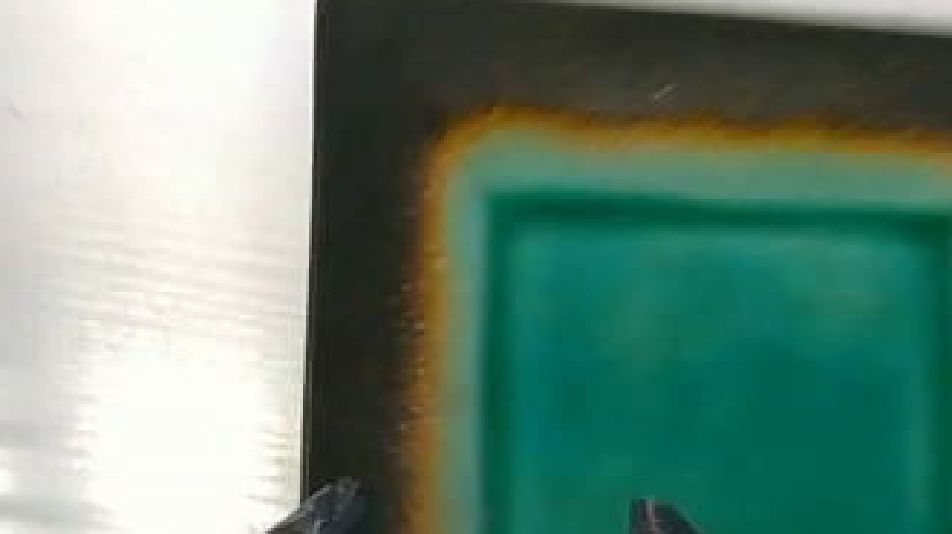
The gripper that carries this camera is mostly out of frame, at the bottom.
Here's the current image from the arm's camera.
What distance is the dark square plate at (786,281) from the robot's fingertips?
0.156 m
